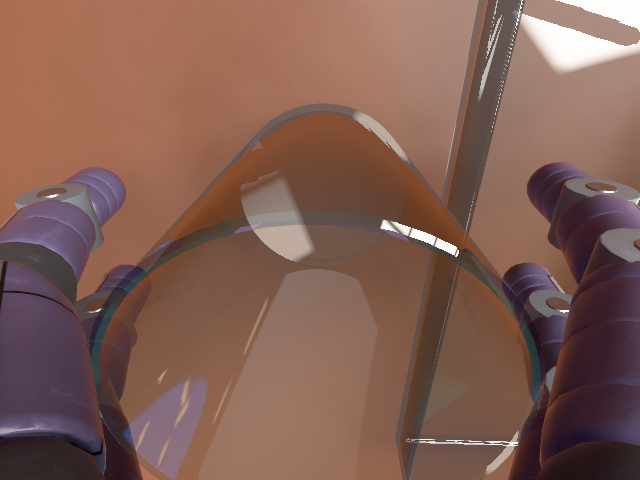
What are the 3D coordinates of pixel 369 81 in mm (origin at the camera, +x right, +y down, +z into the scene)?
(24, -77, 179)

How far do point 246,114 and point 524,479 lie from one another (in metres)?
0.18

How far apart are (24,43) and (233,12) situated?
10.2 centimetres

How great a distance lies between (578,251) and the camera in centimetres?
9.2

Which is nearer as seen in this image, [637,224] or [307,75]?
[637,224]

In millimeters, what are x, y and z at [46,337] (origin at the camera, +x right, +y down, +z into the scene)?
(-44, 16, 59)

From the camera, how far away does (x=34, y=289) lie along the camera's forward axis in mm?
69

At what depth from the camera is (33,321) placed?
6.1cm

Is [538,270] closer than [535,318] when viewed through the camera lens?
No

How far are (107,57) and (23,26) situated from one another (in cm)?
3.8

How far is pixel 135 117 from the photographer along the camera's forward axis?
0.19 meters

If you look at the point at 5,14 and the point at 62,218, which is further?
the point at 5,14

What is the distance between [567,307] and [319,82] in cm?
14.3

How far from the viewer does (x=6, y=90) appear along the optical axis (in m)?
0.18

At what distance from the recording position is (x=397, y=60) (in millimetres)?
175

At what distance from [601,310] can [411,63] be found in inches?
5.80

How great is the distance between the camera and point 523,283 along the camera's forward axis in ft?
0.48

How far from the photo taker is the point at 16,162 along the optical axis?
20.3cm

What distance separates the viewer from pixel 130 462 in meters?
0.09

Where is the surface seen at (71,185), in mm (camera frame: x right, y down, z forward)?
(-82, -18, 121)

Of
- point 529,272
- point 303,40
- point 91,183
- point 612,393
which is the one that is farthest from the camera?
point 303,40

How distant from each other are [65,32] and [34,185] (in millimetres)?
87

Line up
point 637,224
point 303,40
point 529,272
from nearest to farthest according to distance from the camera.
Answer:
point 637,224 < point 529,272 < point 303,40
